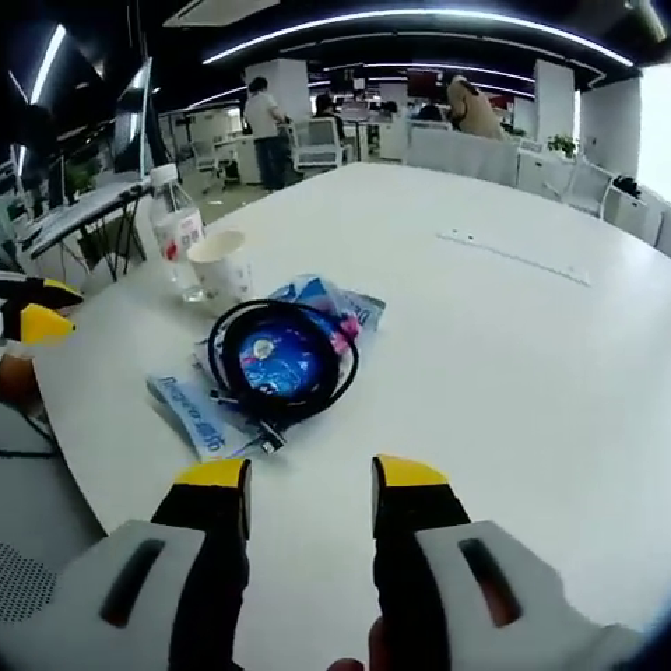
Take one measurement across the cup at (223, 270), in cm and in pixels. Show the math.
Physical span ≈ 5.2 cm
Edge pixels: (199, 280), (246, 261)
Span in pixels = √((246 - 199)² + (280 - 261)²) = 51 px
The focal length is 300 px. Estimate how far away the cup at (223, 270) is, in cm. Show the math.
Depth = focal length · physical span / span in pixels = 300 · 5.2 / 51 = 30.6 cm
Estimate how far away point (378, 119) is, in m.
4.444
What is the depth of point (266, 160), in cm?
333.1
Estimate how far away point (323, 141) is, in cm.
253.7
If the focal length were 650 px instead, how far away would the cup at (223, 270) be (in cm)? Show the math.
Depth = focal length · physical span / span in pixels = 650 · 5.2 / 51 = 66.3 cm
